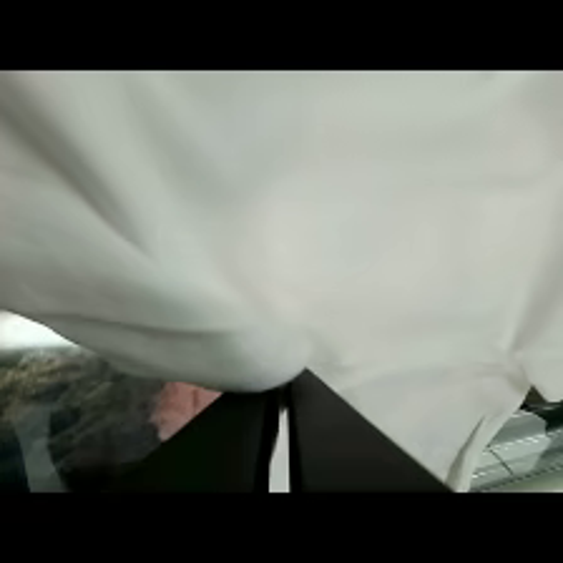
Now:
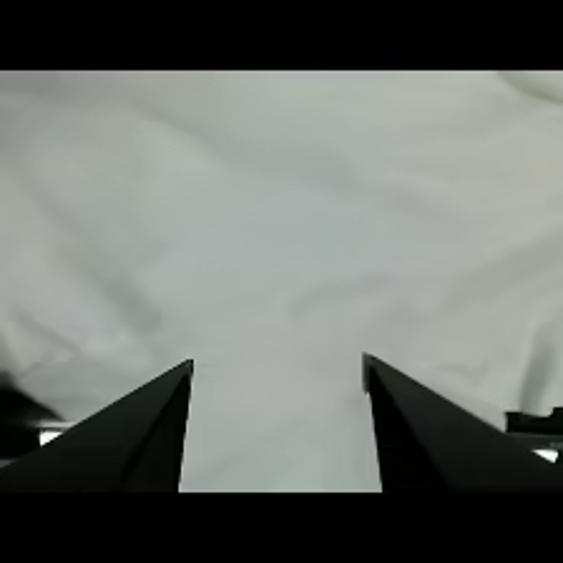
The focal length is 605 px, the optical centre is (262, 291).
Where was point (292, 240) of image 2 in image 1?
[333, 253]
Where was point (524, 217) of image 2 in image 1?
out of view
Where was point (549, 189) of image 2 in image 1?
out of view
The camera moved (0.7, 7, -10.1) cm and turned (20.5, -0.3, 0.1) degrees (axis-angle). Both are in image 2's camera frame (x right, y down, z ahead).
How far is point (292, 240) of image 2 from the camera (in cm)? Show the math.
Match in image 1: (333, 253)
Lens distortion: small
Without the rotation = (333, 253) rotated by (-20.5, 0.3, -0.1) degrees = (340, 475)
Shift in y = 475 − 240 = 235 px
Pixels from centre = 475 − 291 = 184 px
Depth = (focal length × move down − pixels from centre × move ahead) ÷ shift = (605 × 7 − 184 × (-10.1)) ÷ 235 = (4235 − (-1858.4)) ÷ 235 = 6093.4 ÷ 235 = 25.9 cm
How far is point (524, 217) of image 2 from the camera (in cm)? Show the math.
Match in image 1: out of view, so can't triangulate
Estimated depth ≈ 31.0 cm
